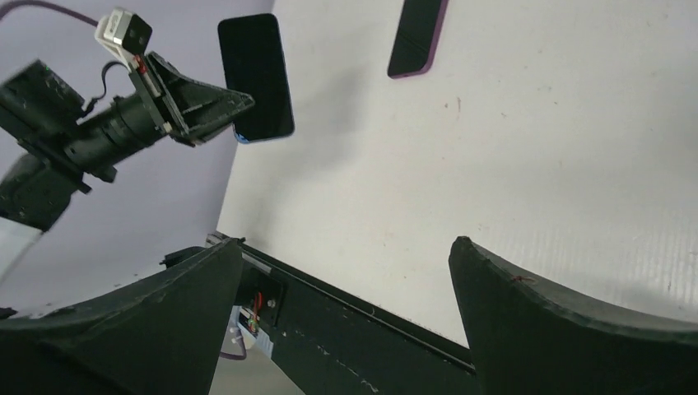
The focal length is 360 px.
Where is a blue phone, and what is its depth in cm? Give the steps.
Position in the image: (255, 79)
Edges: (225, 83), (285, 73)
Size in pixels = √((285 − 225)² + (83 − 73)²) = 61 px
Actual size ≈ 7.0 cm
Distance = focal length × actual size / size in pixels = 360 × 7.0 / 61 = 41.3 cm
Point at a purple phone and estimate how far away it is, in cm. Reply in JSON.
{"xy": [418, 37], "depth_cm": 43.1}
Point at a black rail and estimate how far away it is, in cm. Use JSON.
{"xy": [353, 317], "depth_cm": 42.8}
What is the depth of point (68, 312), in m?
0.073
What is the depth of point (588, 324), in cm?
6.4
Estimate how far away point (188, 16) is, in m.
0.787
